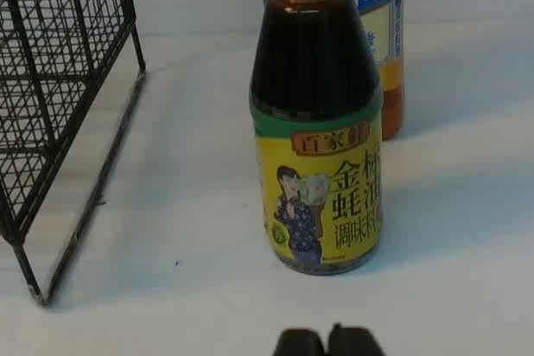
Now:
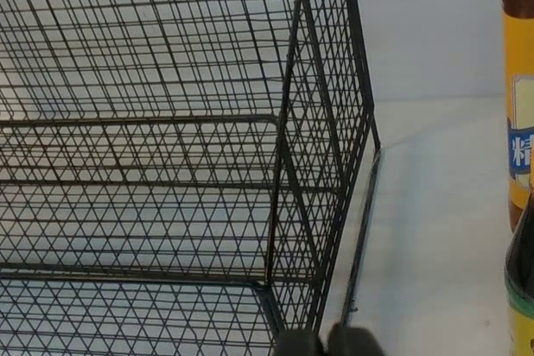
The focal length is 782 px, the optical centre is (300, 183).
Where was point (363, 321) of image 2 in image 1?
[111, 212]
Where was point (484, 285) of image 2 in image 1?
[243, 175]
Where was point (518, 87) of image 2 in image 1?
out of view
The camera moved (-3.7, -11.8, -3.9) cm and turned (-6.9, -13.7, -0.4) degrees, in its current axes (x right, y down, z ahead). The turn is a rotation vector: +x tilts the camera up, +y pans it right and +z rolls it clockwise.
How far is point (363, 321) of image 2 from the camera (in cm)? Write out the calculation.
Same point in image 1: (111, 212)
Lens distortion: small
Without the rotation = (111, 212) rotated by (6.9, 13.7, 0.4) degrees = (302, 117)
Shift in y = 117 - 321 = -204 px
Pixels from centre = 117 - 183 = -66 px
Depth = (focal length * move down - pixels from centre * move ahead) / shift = (782 * (-11.8) - (-66) * (-3.9)) / (-204) = (-9227.6 - 257.4) / (-204) = -9485 / (-204) = 46.5 cm
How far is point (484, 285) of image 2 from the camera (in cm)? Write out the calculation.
Same point in image 1: (243, 175)
Lens distortion: small
Without the rotation = (243, 175) rotated by (6.9, 13.7, 0.4) degrees = (432, 79)
Shift in y = 79 - 285 = -206 px
Pixels from centre = 79 - 183 = -104 px
Depth = (focal length * move down - pixels from centre * move ahead) / shift = (782 * (-11.8) - (-104) * (-3.9)) / (-206) = (-9227.6 - 405.6) / (-206) = -9633.2 / (-206) = 46.8 cm
